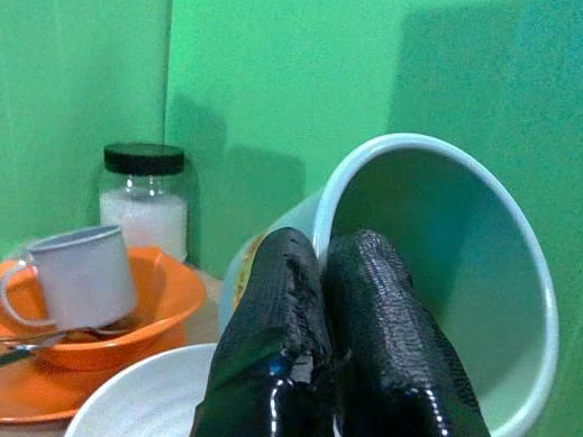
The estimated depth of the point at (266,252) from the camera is 8.9 cm.
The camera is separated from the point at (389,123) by 37.2 cm.
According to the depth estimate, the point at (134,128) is 58.2 cm from the camera.
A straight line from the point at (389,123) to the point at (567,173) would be 13.6 cm long.
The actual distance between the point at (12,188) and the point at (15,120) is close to 7.6 cm.
